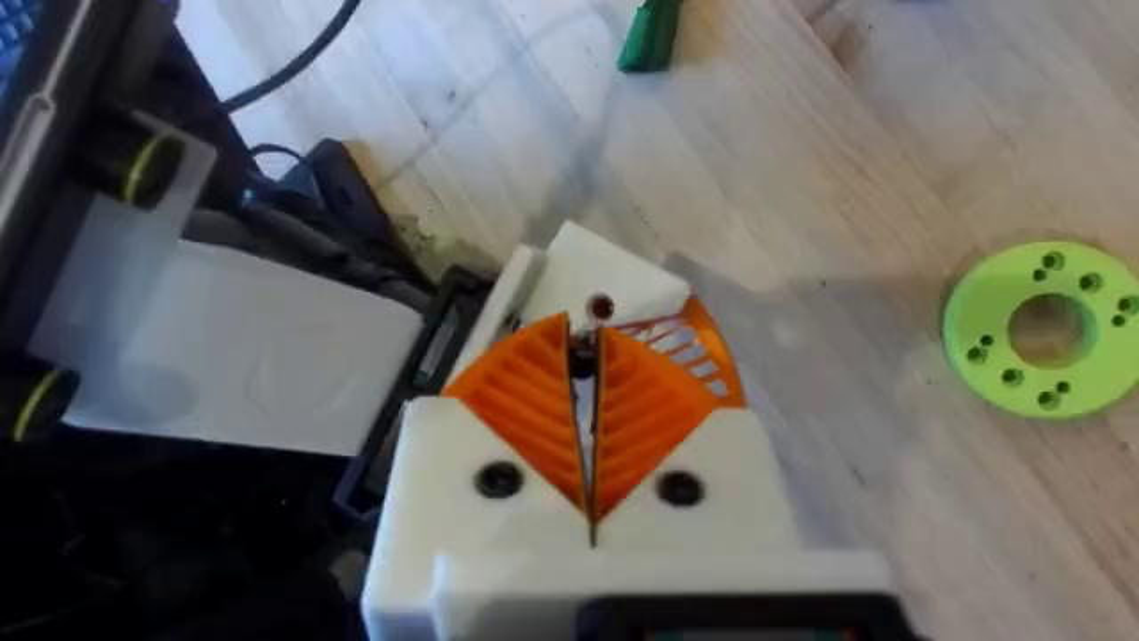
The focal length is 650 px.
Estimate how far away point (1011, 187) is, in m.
0.342
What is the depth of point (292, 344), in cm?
20.4
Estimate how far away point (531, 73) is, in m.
0.422
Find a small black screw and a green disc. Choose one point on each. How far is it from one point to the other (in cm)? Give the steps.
Small black screw: pixel (500, 474), depth ≈ 14.0 cm
Green disc: pixel (1065, 389), depth ≈ 32.5 cm
Offset in the image plane ≈ 26.1 cm
Depth offset = 32.5 − 14.0 = 18.5 cm
Straight-line distance = √(offset in the image plane² + depth offset²) = √(26.1² + 18.5²) = 32.0 cm
